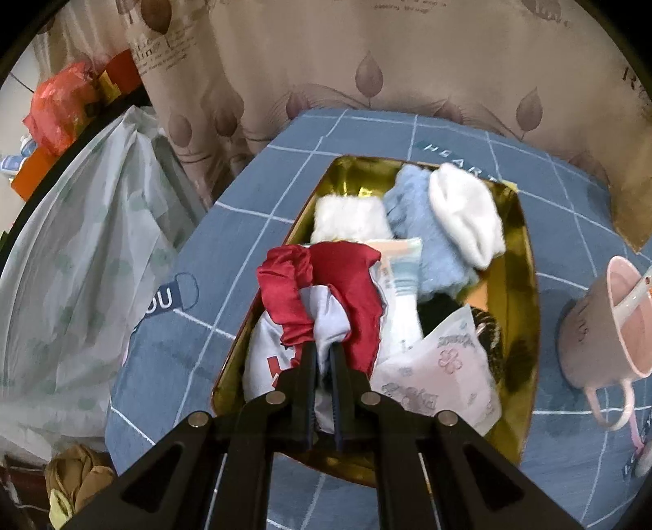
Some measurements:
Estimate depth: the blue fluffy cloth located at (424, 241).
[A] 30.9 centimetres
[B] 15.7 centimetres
B
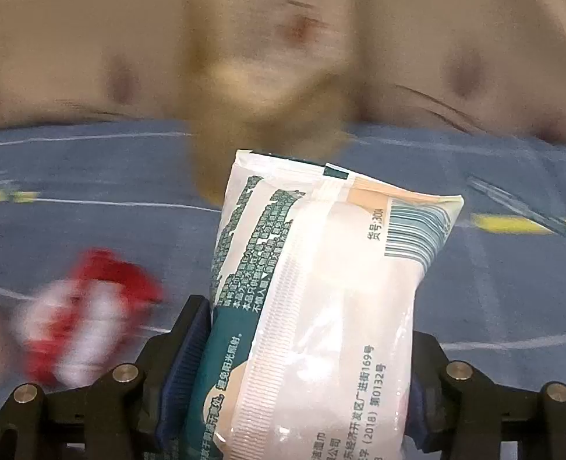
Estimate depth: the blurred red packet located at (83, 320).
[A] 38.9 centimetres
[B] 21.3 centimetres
B
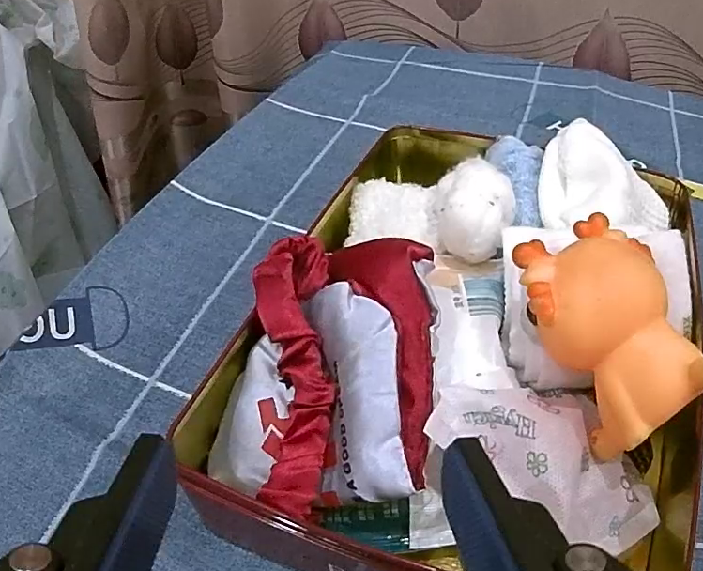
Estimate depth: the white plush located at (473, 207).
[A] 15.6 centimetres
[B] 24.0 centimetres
B
